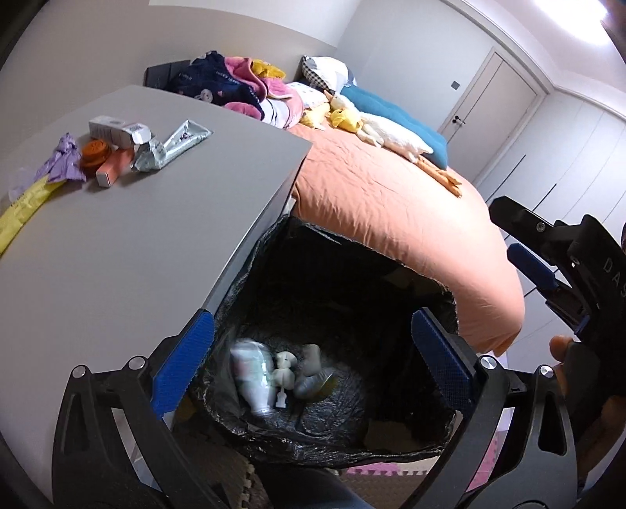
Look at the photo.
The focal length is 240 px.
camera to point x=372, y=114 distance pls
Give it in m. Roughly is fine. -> 1.58 m.
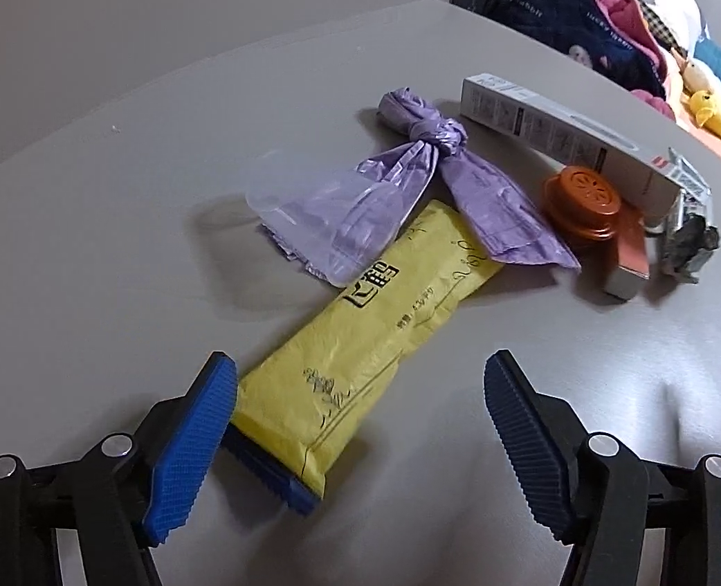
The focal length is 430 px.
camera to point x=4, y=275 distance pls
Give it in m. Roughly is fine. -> 0.16 m.
